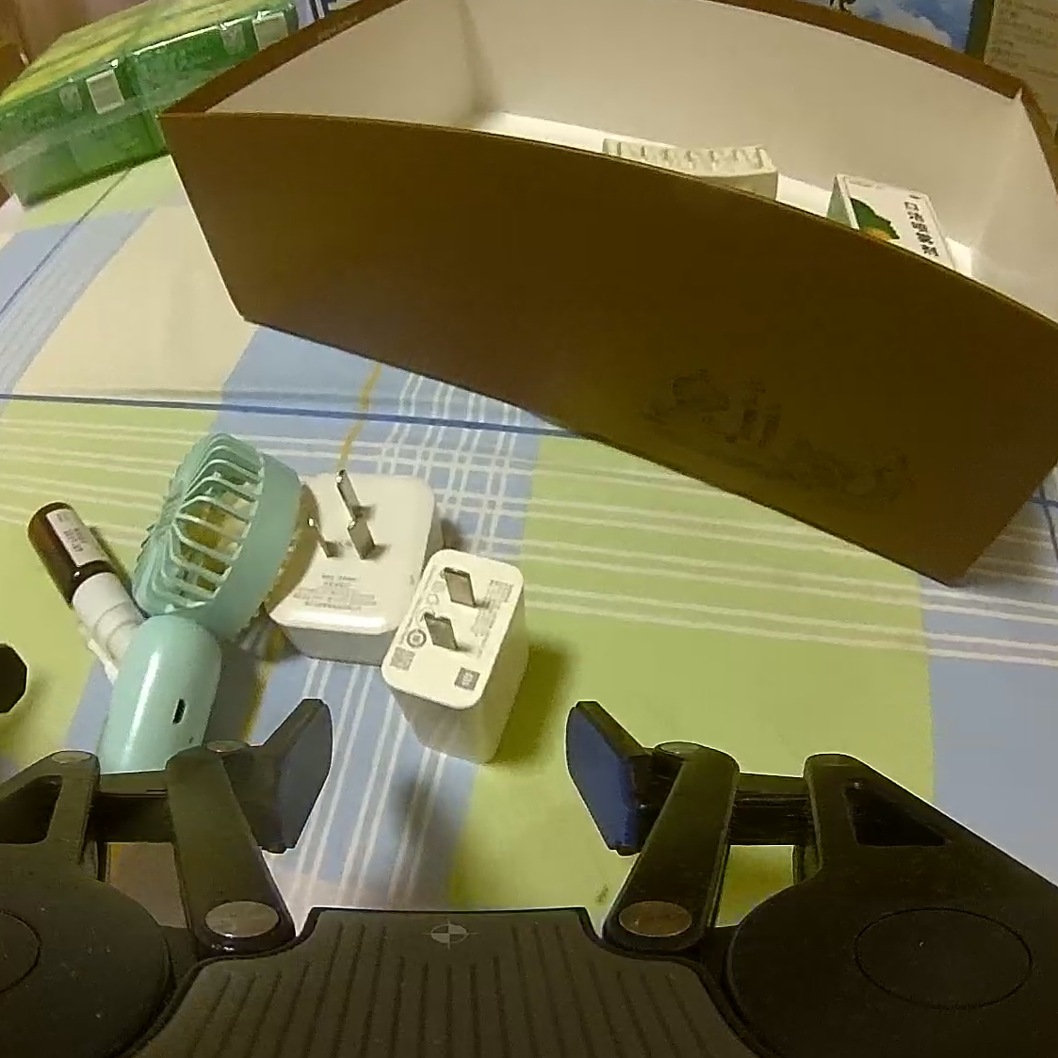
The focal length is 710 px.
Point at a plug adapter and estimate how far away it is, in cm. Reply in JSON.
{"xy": [342, 594], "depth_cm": 21.0}
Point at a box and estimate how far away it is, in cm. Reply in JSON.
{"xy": [891, 398], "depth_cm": 16.8}
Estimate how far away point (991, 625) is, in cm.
19.8
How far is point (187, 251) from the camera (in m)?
0.375
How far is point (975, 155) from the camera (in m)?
0.253
